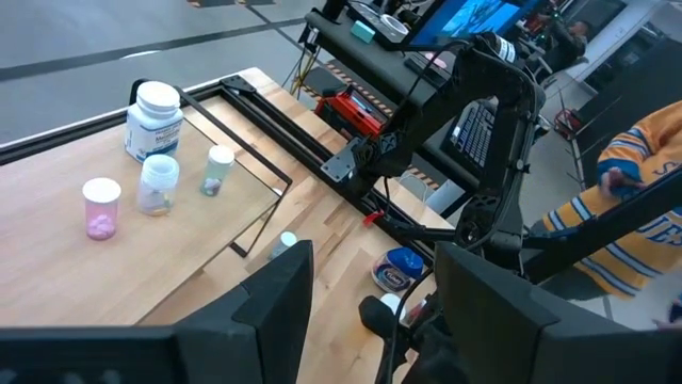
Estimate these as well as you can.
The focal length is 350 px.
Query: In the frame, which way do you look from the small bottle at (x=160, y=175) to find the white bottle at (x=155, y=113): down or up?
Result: up
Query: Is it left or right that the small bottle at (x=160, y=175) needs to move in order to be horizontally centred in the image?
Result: right
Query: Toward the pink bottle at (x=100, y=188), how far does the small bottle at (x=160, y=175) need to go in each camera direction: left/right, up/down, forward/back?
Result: 3 centimetres left, 1 centimetre down, 4 centimetres back
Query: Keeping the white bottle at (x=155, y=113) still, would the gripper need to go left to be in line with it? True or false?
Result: true
